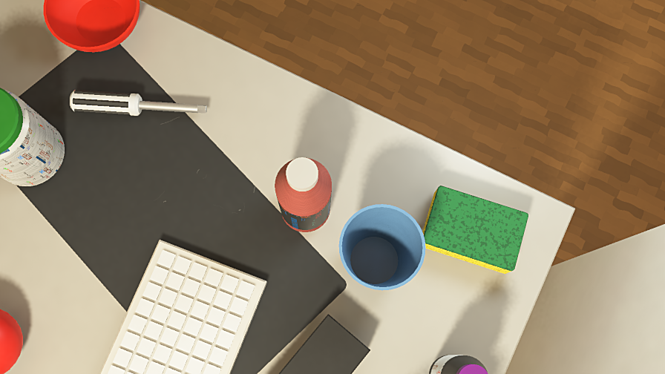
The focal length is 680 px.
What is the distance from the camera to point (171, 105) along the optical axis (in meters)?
0.79

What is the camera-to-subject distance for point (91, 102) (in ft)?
2.57

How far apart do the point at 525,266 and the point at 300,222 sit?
10.42 inches

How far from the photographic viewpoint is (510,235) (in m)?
0.75

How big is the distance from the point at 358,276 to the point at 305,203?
0.476 feet

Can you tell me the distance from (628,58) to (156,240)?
1.29 metres

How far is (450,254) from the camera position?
764mm

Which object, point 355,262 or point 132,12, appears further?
point 132,12

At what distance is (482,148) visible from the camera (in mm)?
1552

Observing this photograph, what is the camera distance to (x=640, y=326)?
0.68 metres

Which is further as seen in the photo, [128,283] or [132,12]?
[132,12]

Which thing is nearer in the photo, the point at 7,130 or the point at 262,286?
the point at 7,130

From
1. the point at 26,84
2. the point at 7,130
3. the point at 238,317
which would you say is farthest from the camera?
the point at 26,84

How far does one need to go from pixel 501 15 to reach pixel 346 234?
1121 millimetres

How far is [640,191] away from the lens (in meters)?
1.53

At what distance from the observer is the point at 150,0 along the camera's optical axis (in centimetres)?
162.6

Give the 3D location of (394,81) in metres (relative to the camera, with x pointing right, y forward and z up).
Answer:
(0.145, 1.588, 0.248)

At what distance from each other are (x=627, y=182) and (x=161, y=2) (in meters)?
1.17

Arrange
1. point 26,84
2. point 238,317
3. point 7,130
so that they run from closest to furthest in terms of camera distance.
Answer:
point 7,130, point 238,317, point 26,84

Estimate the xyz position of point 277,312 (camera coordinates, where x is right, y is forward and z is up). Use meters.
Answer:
(-0.062, 0.758, -0.141)

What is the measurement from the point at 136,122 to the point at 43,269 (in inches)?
7.81

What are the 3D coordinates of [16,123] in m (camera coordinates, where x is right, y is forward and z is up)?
(-0.315, 0.675, 0.063)

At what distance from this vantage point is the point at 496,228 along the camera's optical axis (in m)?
0.75
